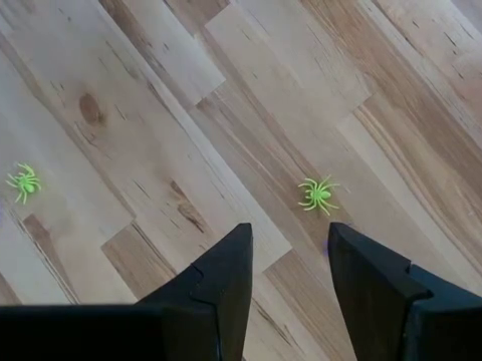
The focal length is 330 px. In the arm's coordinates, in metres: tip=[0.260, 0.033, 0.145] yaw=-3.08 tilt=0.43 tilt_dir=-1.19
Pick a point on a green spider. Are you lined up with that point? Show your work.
Green spider: at (316, 191)
Spot straight below the gripper: (304, 213)
Offset right in the image: about 0.010 m
Offset up in the image: about 0.017 m
Image right, in the arm's axes = (cos(yaw), sin(yaw)) = (cos(-3.08), sin(-3.08)) = (-0.998, -0.062)
Image up, in the arm's axes = (-sin(yaw), cos(yaw)) = (0.062, -0.998)
Move = offset right * image right + offset up * image up = 0.010 * (-0.998, -0.062) + 0.017 * (0.062, -0.998) = (-0.009, -0.018) m
Goal = tip + move = (0.260, 0.033) + (-0.009, -0.018) = (0.251, 0.015) m
Distance to move = sqrt((-0.009)^2 + (-0.018)^2) = 0.02012 m
Lined up (within 0.02 m)? 0.02012 >= 0.02, so no
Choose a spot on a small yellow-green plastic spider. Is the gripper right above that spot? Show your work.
Small yellow-green plastic spider: at (24, 182)
Spot straight below the gripper: (304, 213)
Offset right in the image: about -0.248 m
Offset up in the image: about 0.026 m
Image right, in the arm's axes = (cos(yaw), sin(yaw)) = (cos(-3.08), sin(-3.08)) = (-0.998, -0.062)
Image up, in the arm's axes = (-sin(yaw), cos(yaw)) = (0.062, -0.998)
Move = offset right * image right + offset up * image up = -0.248 * (-0.998, -0.062) + 0.026 * (0.062, -0.998) = (0.249, -0.011) m
Goal = tip + move = (0.260, 0.033) + (0.249, -0.011) = (0.509, 0.022) m
Distance to move = sqrt(0.249^2 + (-0.011)^2) = 0.249 m
Lined up (within 0.02 m)? 0.249 >= 0.02, so no
